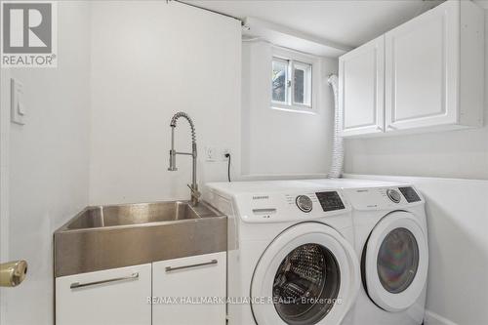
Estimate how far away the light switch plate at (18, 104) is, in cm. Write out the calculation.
Edges: (18, 80), (18, 124)
True size ≈ 12.4 cm
Apparent size = 124 - 80 = 44 px
Focal length ≈ 230 px
Distance = focal length × true size / apparent size = 230 × 12.4 / 44 = 64.8 cm
